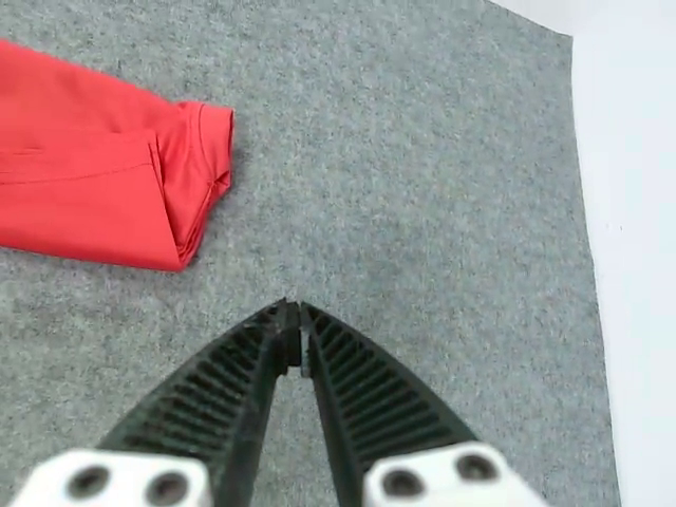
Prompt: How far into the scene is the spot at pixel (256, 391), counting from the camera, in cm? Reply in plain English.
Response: The depth of the spot at pixel (256, 391) is 10.1 cm.

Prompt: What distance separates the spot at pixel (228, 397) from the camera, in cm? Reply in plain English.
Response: From the look of it, the spot at pixel (228, 397) is 9.5 cm from the camera.

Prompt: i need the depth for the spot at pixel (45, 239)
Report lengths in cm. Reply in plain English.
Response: Measured from the camera, the spot at pixel (45, 239) is 28.4 cm away.

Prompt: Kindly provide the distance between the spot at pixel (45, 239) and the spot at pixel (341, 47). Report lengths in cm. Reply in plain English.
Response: As the crow flies, the spot at pixel (45, 239) to the spot at pixel (341, 47) is 29.8 cm.

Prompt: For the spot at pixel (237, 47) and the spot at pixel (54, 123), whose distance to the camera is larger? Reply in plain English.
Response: Of the spot at pixel (237, 47) and the spot at pixel (54, 123), the camera is farther from the spot at pixel (237, 47).

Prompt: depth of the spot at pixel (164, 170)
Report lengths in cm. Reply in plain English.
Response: The spot at pixel (164, 170) sits 31.6 cm from the camera.

